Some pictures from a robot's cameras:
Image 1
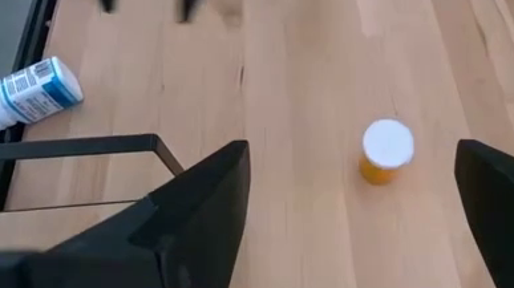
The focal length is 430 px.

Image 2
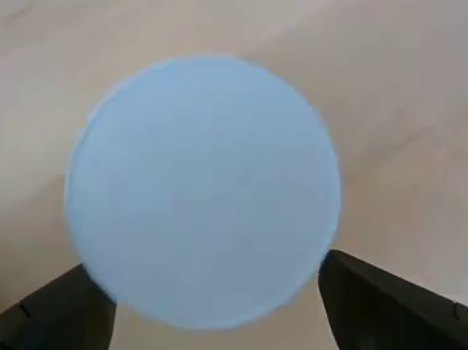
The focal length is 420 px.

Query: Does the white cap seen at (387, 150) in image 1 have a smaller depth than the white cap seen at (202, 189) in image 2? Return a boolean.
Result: False
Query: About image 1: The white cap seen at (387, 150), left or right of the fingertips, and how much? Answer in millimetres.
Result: 54 mm right
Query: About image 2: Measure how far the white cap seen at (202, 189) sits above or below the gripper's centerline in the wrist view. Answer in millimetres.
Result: 34 mm up
